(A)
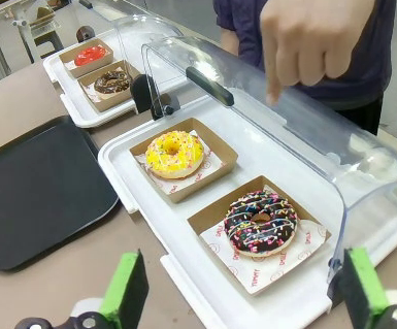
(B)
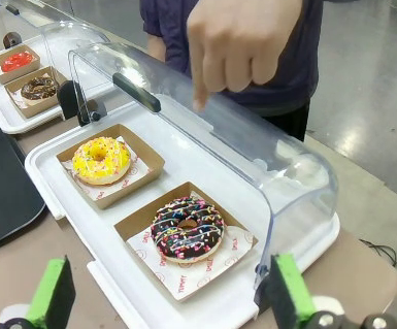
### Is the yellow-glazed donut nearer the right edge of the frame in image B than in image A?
No.

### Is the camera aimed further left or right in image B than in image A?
Right.

